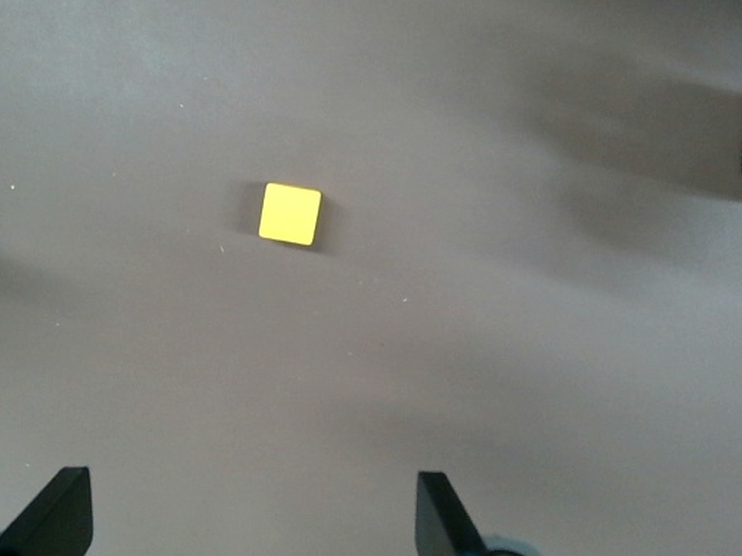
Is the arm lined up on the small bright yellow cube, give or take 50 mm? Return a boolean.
False
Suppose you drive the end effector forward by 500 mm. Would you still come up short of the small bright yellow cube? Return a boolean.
False
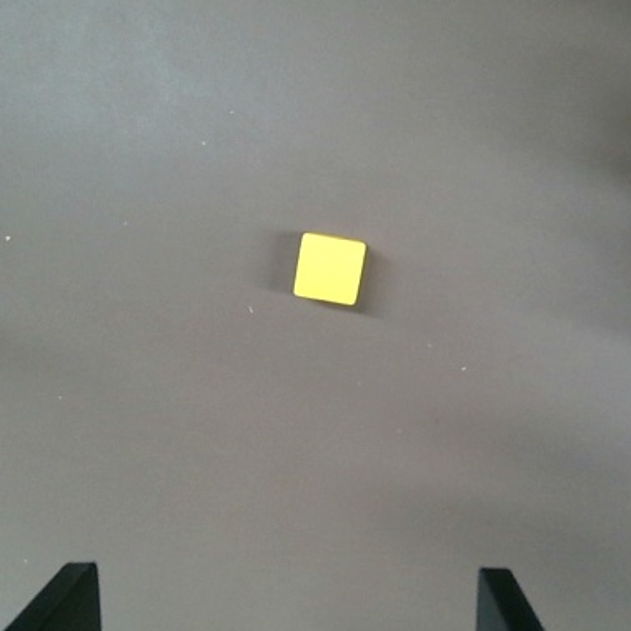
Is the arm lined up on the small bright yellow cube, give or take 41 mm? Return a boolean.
False
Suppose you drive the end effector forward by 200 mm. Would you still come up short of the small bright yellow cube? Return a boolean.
True
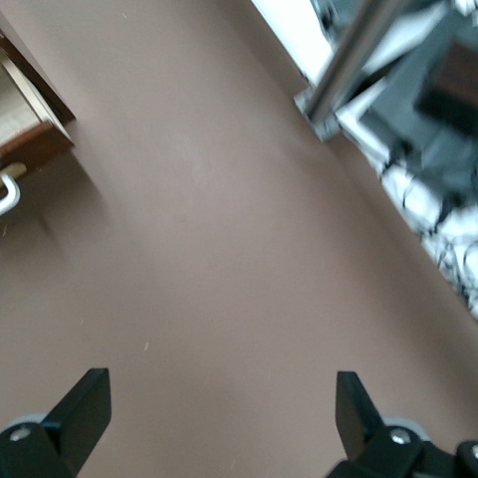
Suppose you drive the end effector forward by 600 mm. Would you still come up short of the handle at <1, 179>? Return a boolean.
False
